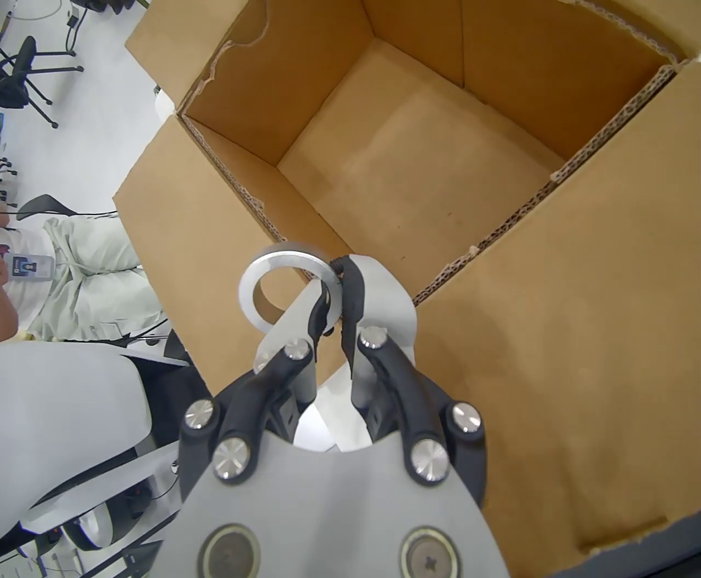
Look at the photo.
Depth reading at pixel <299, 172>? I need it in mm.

374

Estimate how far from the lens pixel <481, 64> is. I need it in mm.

216

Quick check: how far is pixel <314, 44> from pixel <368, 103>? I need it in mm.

90

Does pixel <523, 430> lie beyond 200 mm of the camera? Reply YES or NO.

NO

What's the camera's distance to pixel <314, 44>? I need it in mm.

283

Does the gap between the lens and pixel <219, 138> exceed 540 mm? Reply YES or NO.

NO

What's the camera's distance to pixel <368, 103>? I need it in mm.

328

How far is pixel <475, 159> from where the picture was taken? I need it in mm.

275

